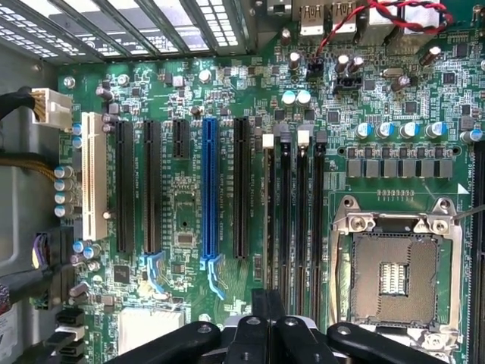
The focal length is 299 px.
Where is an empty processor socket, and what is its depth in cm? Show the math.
Location: (394, 277)
Endpoints: (392, 323), (396, 234)
Span in the image = √((396 − 392)² + (323 − 234)²) = 89 px
True span ≈ 5.7 cm
Distance from the camera = focal length × true span ÷ span in the image = 299 × 5.7 ÷ 89 = 19.1 cm
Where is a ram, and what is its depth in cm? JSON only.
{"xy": [267, 228], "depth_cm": 19.3}
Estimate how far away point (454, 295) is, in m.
0.180
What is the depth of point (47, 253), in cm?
19.1
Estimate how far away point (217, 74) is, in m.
0.199
